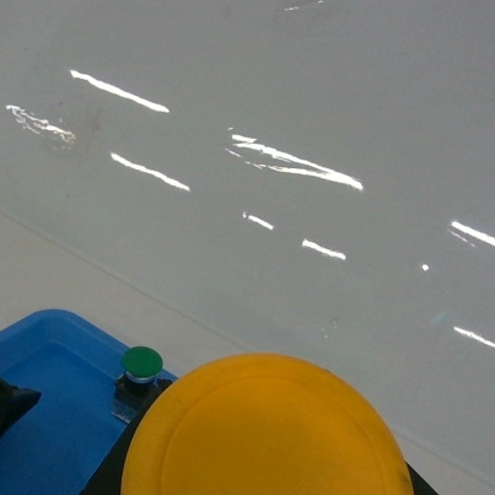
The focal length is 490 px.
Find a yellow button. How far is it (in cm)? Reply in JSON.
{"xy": [264, 468], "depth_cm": 6.6}
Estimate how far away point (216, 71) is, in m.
0.625
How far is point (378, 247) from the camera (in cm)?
56.5
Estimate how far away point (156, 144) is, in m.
0.668
